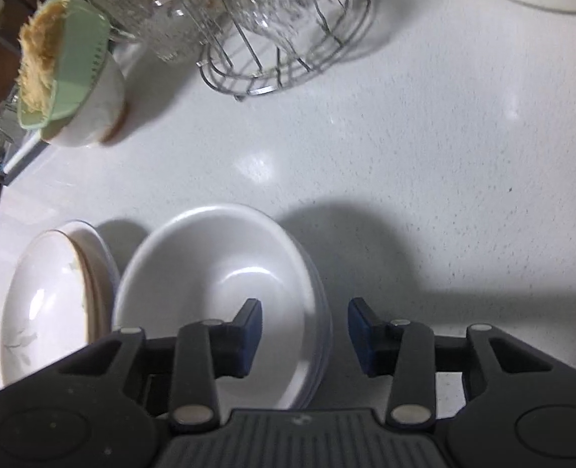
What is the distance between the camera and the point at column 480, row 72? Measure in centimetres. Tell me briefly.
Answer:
19.6 centimetres from the camera.
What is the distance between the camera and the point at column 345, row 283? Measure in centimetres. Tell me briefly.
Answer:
20.0 centimetres from the camera.
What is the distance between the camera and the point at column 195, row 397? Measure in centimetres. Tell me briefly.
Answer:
6.2 centimetres from the camera.
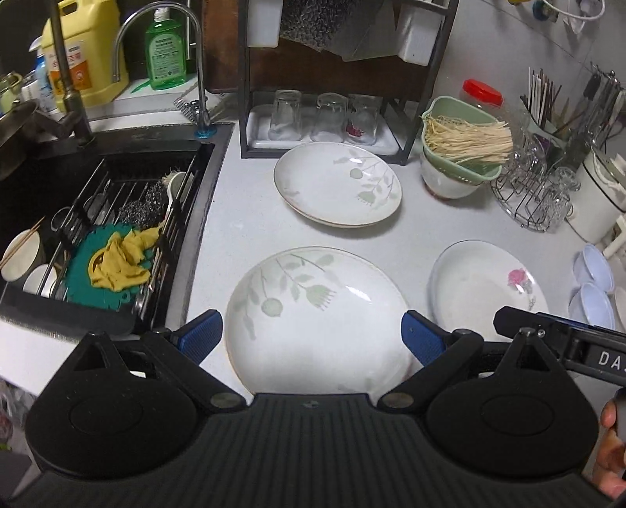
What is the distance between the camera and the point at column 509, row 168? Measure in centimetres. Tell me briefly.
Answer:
47.6 centimetres from the camera.
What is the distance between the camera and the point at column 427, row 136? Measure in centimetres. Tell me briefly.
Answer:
40.2 centimetres from the camera.
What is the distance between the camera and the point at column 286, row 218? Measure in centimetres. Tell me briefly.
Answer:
39.7 centimetres from the camera.
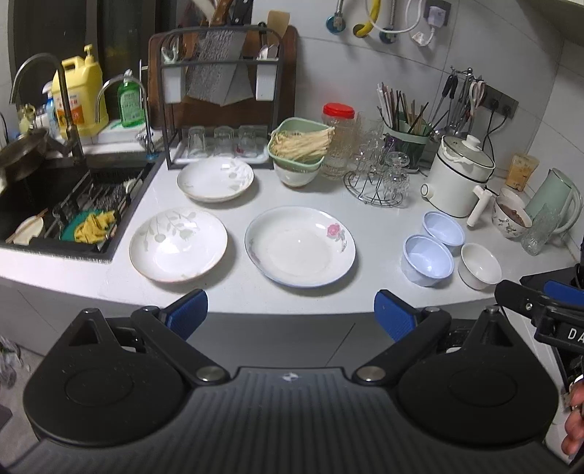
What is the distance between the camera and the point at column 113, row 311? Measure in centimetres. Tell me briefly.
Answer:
39.7 centimetres from the camera.
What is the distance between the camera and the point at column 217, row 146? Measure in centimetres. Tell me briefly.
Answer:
73.6 centimetres from the camera.
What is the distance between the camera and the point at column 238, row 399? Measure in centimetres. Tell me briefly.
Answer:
5.0 centimetres from the camera.
